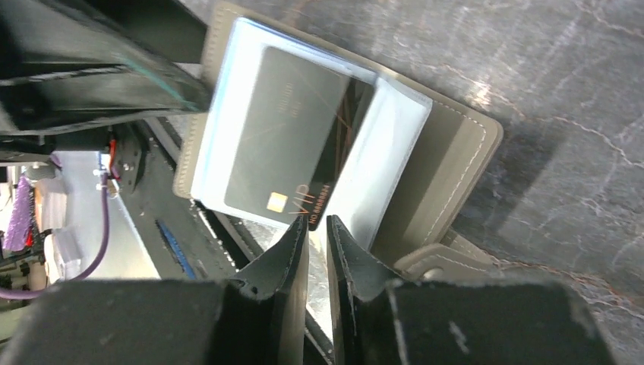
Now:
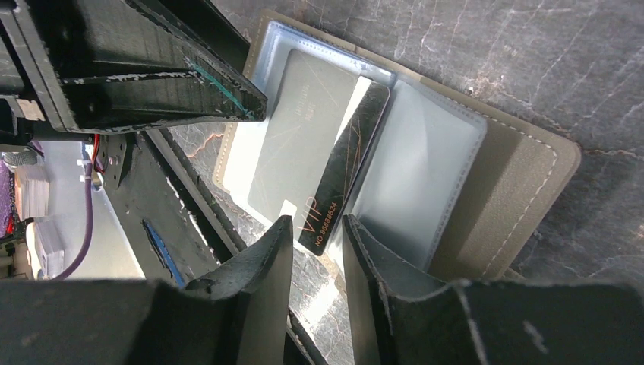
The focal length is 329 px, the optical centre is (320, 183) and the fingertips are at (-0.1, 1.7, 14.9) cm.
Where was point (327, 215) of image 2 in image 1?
[320, 196]
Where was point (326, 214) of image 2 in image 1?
[319, 195]
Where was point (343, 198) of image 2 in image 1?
[334, 180]
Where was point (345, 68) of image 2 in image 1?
[331, 68]
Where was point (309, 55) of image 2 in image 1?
[290, 55]
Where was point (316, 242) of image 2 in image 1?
[311, 220]
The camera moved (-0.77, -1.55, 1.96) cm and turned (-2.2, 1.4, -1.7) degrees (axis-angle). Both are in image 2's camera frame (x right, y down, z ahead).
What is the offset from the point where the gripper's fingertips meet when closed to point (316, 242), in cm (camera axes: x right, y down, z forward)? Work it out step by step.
Same point in image 1: (311, 220)
Lens distortion: small
Without the rotation = (311, 220) rotated by (2.2, -1.4, 1.7) degrees = (302, 207)
Disparity in y = 207 - 242 = -35 px
Pixels from centre = 207 - 183 = 24 px
Depth = (focal length · move down - pixels from centre · move ahead) / disparity = (329 · (-1.55) - 24 · 1.96) / (-35) = (-509.95 - 47.04) / (-35) = -556.99 / (-35) = 15.9 cm
Right of the camera = (x - centre x) · depth / focal length = (316 - 320) · 15.9 / 329 = -0.2 cm
Down from the camera = (y - centre y) · depth / focal length = (242 - 183) · 15.9 / 329 = 2.9 cm
From the fingertips = (right, down, depth) - fingertips = (-0.2, 2.9, 15.9) - (-0.1, 1.7, 14.9) = (-0.1, 1.2, 1.0) cm
Between the fingers? maybe
